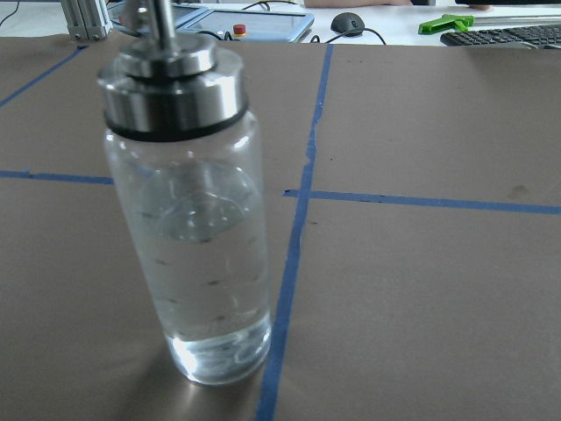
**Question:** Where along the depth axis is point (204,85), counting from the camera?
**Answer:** It's 5.3 in away.

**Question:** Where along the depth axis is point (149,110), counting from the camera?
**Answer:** It's 5.2 in away.

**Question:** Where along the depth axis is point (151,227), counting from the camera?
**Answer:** It's 6.2 in away.

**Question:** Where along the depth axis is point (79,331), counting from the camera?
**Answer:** It's 9.9 in away.

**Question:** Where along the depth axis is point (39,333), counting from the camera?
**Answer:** It's 9.9 in away.

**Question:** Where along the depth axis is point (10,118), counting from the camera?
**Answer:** It's 18.8 in away.

